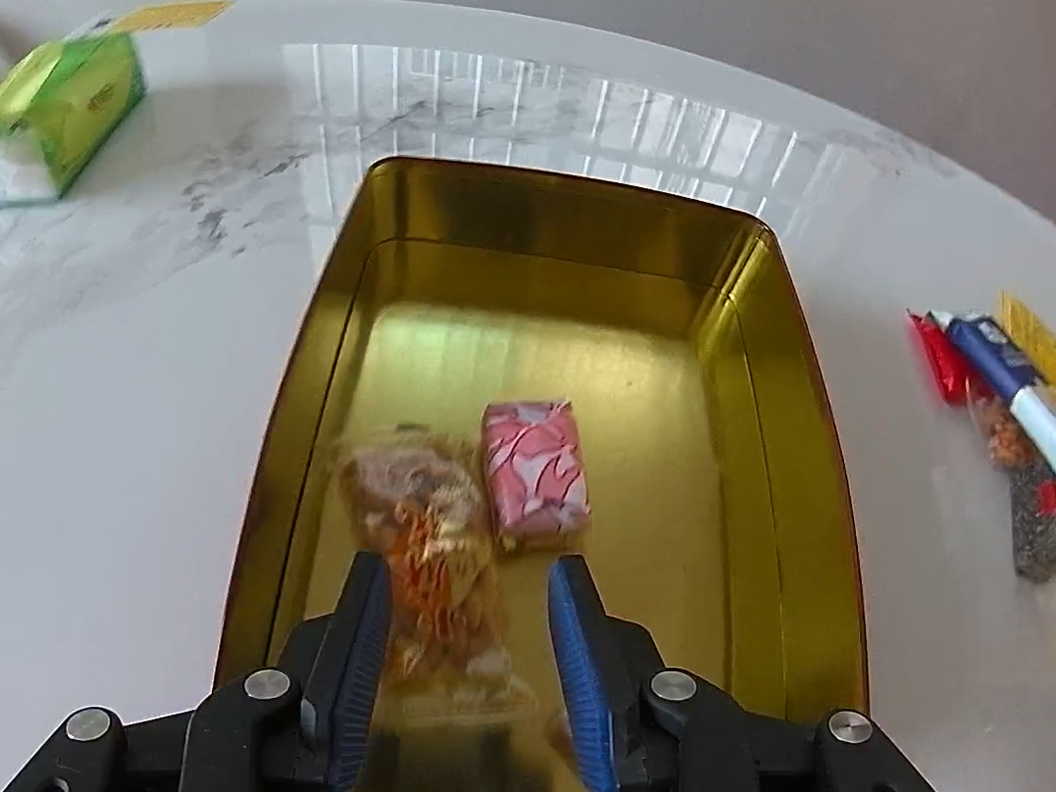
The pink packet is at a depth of 18.7 cm.
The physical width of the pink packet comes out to 3.1 cm.
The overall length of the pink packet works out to 4.7 cm.
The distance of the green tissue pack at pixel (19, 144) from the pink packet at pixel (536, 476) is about 33.8 cm.
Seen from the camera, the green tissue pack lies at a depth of 25.3 cm.
